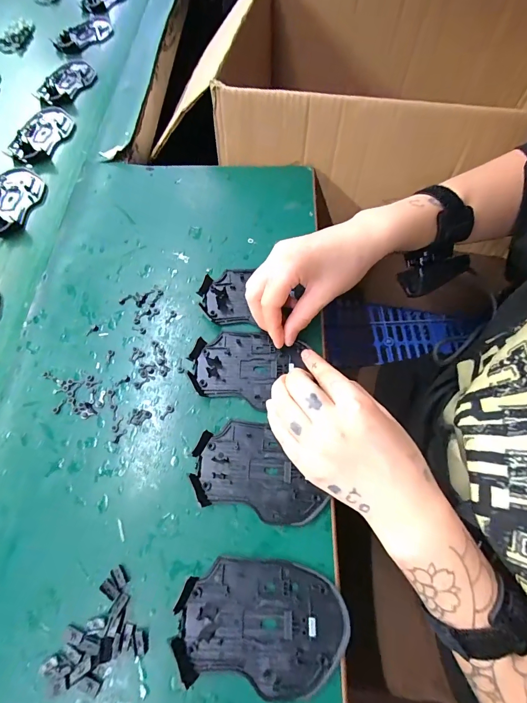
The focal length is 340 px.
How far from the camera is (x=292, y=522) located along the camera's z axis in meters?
0.27

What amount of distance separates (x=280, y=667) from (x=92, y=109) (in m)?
0.69

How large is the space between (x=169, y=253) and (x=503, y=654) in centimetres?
43.0

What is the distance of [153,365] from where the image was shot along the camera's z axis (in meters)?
0.32

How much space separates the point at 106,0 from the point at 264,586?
969mm

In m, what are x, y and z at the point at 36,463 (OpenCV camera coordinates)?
(-0.193, 0.094, 0.287)

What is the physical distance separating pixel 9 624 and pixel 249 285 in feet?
1.02

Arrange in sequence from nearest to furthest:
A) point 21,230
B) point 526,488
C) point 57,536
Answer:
point 526,488, point 57,536, point 21,230

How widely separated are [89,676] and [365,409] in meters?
0.26

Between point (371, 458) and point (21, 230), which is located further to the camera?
point (21, 230)

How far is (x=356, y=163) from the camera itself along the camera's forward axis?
42.0cm

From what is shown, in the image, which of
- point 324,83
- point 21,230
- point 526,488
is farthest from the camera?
point 324,83

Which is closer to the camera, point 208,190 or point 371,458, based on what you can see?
point 371,458

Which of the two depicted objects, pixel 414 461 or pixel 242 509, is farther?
pixel 242 509

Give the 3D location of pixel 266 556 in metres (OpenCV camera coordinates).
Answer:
(0.002, 0.152, 0.257)

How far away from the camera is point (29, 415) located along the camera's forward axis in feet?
0.99

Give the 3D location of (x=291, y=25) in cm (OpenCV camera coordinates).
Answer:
(5.1, -61.3, 61.3)

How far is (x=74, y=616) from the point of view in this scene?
0.799 feet

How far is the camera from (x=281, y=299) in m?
0.28

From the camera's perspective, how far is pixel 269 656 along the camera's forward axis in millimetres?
235

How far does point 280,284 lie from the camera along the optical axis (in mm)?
272

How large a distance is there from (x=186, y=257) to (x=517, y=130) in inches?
15.33

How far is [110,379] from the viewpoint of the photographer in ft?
1.03
